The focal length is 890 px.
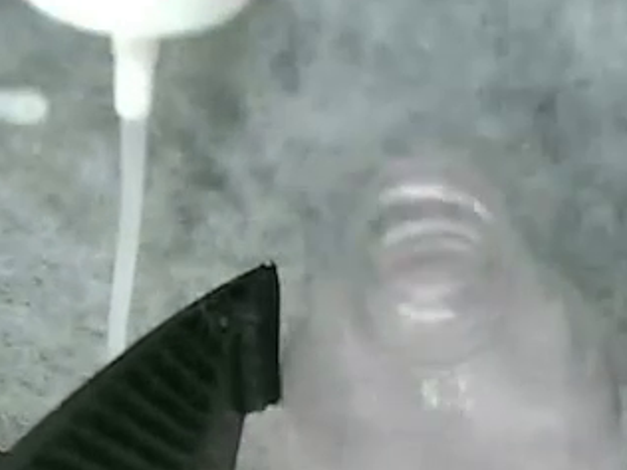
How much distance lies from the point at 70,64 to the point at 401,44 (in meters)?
0.04

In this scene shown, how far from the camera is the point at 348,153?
0.398 feet

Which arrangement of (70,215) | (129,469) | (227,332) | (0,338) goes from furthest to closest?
(0,338) → (70,215) → (227,332) → (129,469)

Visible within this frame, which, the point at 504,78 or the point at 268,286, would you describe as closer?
the point at 504,78

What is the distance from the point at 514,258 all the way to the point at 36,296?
0.08 m

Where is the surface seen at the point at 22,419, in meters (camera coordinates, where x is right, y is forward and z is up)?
(-0.058, 0.189, -0.037)

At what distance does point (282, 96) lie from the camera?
0.12 m

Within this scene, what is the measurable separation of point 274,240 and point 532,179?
4.0cm

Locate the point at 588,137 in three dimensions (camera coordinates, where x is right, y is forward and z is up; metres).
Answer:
(0.035, 0.112, 0.012)

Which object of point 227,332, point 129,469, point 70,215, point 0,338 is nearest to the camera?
point 129,469

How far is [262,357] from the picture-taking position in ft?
0.40

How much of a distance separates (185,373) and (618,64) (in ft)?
0.21

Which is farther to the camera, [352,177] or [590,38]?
[352,177]

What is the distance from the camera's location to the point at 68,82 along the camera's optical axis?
0.12 metres

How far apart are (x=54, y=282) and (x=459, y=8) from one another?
0.282ft

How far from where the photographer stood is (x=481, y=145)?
0.382ft

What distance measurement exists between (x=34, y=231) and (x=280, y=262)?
1.56 inches

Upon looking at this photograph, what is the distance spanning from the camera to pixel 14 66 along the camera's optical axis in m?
0.12

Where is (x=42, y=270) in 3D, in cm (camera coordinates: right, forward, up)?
(-4.5, 15.2, -0.6)

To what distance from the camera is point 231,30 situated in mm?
111

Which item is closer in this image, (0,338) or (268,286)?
(268,286)

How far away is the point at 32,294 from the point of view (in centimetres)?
15.7

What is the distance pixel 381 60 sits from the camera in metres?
0.11
